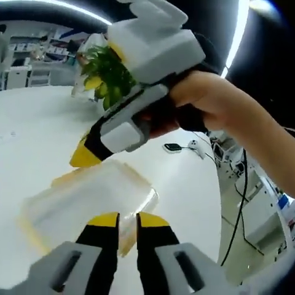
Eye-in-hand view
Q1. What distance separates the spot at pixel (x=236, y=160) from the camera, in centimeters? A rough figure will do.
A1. 297 cm

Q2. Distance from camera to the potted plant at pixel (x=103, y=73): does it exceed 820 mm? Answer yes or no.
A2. No

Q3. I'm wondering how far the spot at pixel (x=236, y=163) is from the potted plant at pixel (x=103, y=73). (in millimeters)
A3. 3756 mm

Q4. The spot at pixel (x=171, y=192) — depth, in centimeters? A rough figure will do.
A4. 32 cm

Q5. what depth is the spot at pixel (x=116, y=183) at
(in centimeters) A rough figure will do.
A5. 26 cm

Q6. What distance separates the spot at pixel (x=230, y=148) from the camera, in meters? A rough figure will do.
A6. 2.06 m

